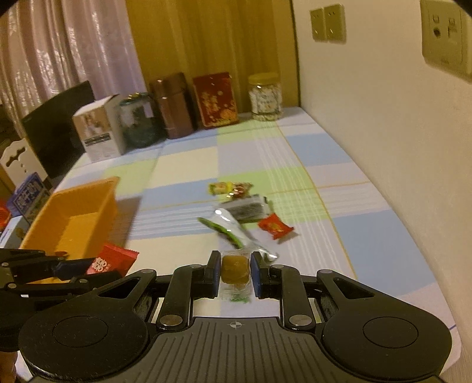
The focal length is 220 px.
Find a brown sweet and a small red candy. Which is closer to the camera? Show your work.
Brown sweet: pixel (235, 266), depth ≈ 12.3 cm
Small red candy: pixel (271, 224), depth ≈ 31.2 cm
Compare the depths: 12.3 < 31.2
Answer: brown sweet
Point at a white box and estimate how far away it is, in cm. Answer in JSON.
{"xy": [97, 124], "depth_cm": 54.5}
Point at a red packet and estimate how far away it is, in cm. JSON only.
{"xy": [114, 257], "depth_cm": 19.2}
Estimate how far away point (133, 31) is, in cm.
47.3
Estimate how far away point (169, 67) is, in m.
0.58
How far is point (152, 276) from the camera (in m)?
0.08
